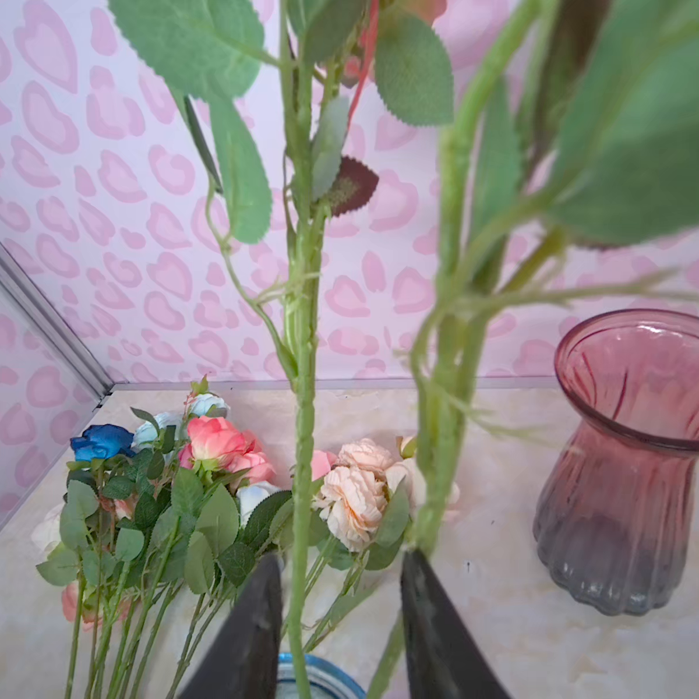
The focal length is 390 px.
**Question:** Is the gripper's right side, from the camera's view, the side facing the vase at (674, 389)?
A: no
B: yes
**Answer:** B

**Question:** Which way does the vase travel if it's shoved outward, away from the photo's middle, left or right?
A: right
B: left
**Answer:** A

